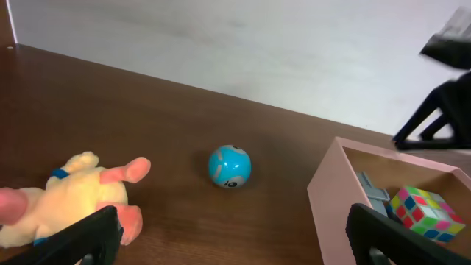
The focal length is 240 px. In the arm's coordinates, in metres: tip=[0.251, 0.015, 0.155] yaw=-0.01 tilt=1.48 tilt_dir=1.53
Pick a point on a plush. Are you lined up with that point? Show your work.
Plush: pixel (40, 210)
Spot straight below the gripper: below the picture
Error right in the picture ≈ -0.144 m
Error up in the picture ≈ 0.075 m
Picture right, in the arm's axes = (cos(yaw), sin(yaw)) = (cos(-0.01), sin(-0.01)) = (1.000, -0.010)
Picture up, in the arm's axes = (-sin(yaw), cos(yaw)) = (0.010, 1.000)
Move = error right × picture right + error up × picture up = -0.144 × (1.000, -0.010) + 0.075 × (0.010, 1.000) = (-0.143, 0.076) m
Target = tip + move = (0.251, 0.015) + (-0.143, 0.076) = (0.108, 0.091) m
Length of the move = √((-0.143)² + 0.076²) = 0.162 m
Lined up (within 0.02 m)? 0.162 ≥ 0.02, so no
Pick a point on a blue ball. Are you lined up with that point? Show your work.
Blue ball: pixel (229, 159)
Spot straight below the gripper: below the picture
Error right in the picture ≈ 0.020 m
Error up in the picture ≈ 0.185 m
Picture right, in the arm's axes = (cos(yaw), sin(yaw)) = (cos(-0.01), sin(-0.01)) = (1.000, -0.010)
Picture up, in the arm's axes = (-sin(yaw), cos(yaw)) = (0.010, 1.000)
Move = error right × picture right + error up × picture up = 0.020 × (1.000, -0.010) + 0.185 × (0.010, 1.000) = (0.022, 0.185) m
Target = tip + move = (0.251, 0.015) + (0.022, 0.185) = (0.273, 0.200) m
Length of the move = √(0.022² + 0.185²) = 0.186 m
Lined up (within 0.02 m)? 0.186 ≥ 0.02, so no
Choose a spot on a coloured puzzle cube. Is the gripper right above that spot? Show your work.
Coloured puzzle cube: pixel (417, 206)
Spot straight below the gripper: below the picture
Error right in the picture ≈ 0.280 m
Error up in the picture ≈ 0.157 m
Picture right, in the arm's axes = (cos(yaw), sin(yaw)) = (cos(-0.01), sin(-0.01)) = (1.000, -0.010)
Picture up, in the arm's axes = (-sin(yaw), cos(yaw)) = (0.010, 1.000)
Move = error right × picture right + error up × picture up = 0.280 × (1.000, -0.010) + 0.157 × (0.010, 1.000) = (0.282, 0.154) m
Target = tip + move = (0.251, 0.015) + (0.282, 0.154) = (0.533, 0.169) m
Length of the move = √(0.282² + 0.154²) = 0.321 m
Lined up (within 0.02 m)? 0.321 ≥ 0.02, so no
